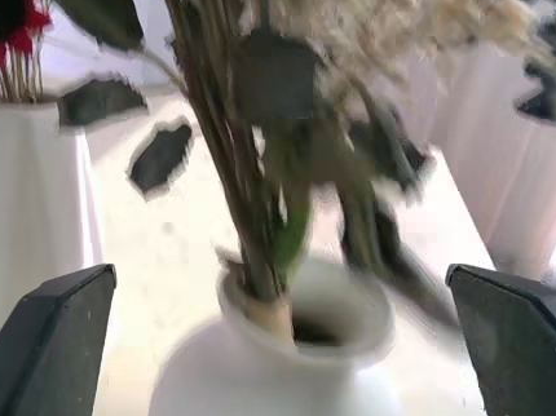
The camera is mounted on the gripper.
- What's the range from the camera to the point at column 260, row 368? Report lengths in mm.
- Roughly 129 millimetres
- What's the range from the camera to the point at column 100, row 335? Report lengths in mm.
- Roughly 92 millimetres
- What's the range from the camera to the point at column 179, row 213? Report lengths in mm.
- Roughly 464 millimetres
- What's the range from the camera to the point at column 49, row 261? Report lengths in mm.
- Roughly 231 millimetres
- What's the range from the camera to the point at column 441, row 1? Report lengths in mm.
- Roughly 98 millimetres
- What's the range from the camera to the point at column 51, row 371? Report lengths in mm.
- Roughly 66 millimetres
